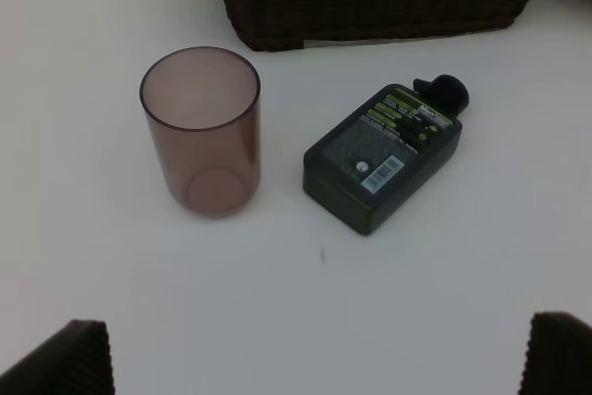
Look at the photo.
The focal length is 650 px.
real length of the cup:
108 millimeters.
width of the bottle in scene:
68 millimeters.
the cup width, estimated:
65 millimeters.
the bottle distance from viewpoint:
432 millimeters.
